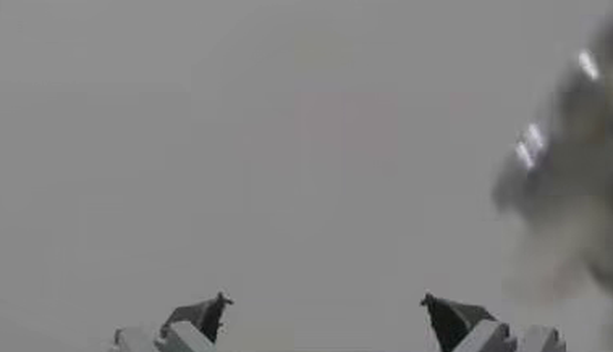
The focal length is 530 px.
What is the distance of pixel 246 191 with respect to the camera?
48.5 cm

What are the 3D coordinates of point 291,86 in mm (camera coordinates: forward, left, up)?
(490, 14, 82)

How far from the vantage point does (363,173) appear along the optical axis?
477 mm

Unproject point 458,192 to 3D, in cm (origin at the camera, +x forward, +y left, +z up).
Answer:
(46.8, -13.3, -1.5)

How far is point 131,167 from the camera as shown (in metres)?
0.495

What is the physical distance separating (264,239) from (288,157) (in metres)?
0.078

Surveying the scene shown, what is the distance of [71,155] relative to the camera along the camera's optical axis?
499 mm

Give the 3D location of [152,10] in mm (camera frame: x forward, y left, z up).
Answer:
(507, 147, 158)

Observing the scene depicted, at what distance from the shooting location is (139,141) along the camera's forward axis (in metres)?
0.496

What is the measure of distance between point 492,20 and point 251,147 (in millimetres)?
244

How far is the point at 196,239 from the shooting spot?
48.5 cm

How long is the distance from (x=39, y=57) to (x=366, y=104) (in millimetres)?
318

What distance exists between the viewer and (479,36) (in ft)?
1.565

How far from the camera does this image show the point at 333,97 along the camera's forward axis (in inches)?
19.12

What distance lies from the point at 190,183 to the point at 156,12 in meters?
0.168

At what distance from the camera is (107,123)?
500 millimetres

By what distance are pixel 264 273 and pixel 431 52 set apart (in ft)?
0.816

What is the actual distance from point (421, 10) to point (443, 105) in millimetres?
90
